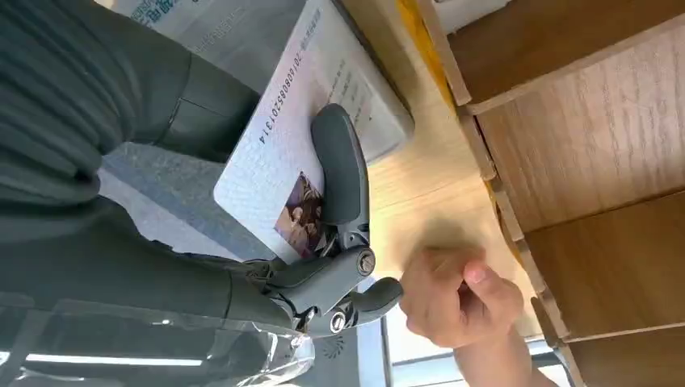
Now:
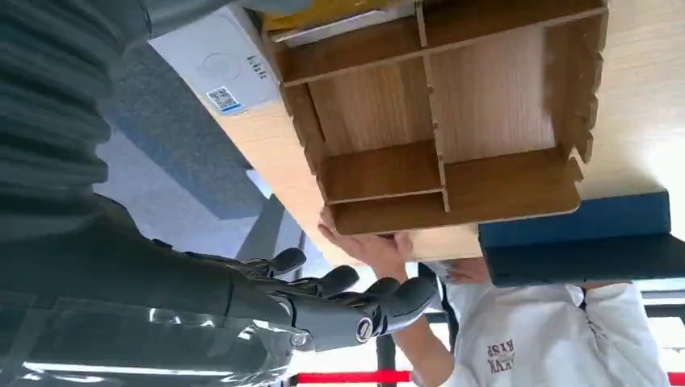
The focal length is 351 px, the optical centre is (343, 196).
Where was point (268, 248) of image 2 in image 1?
hidden
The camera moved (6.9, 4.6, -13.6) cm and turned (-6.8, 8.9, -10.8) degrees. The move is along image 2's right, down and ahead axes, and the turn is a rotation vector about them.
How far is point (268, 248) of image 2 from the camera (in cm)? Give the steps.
In image 1: hidden, so can't triangulate
Depth by eye: about 141.8 cm
